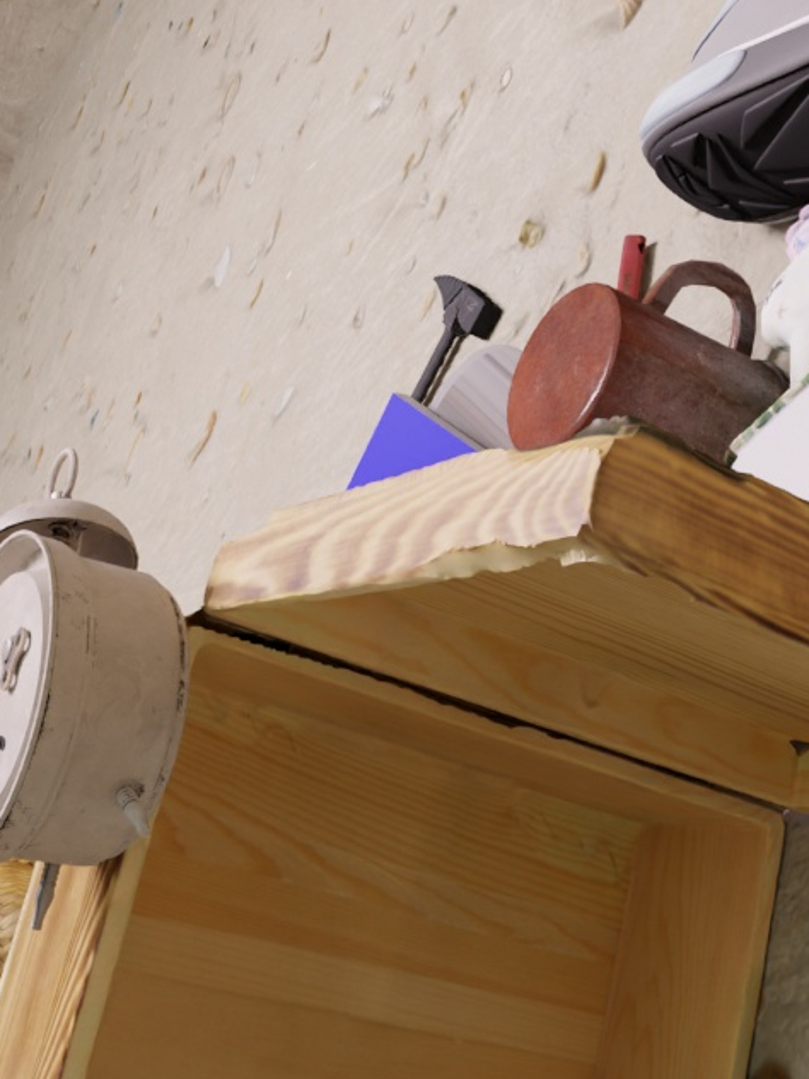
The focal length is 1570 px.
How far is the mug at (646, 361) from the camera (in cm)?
73.6
